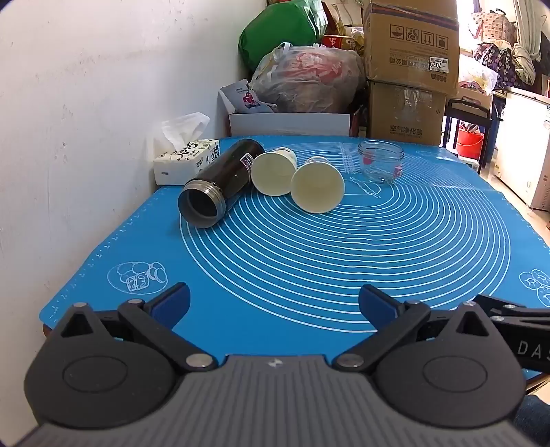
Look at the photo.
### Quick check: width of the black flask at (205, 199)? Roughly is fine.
Roughly 6 cm.

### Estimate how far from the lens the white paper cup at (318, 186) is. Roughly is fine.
Roughly 32 cm.

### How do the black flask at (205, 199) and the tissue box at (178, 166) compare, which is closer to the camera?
The black flask.

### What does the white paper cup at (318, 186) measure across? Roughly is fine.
Roughly 7 cm.

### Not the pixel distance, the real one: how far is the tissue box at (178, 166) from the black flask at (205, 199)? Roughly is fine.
Roughly 17 cm.

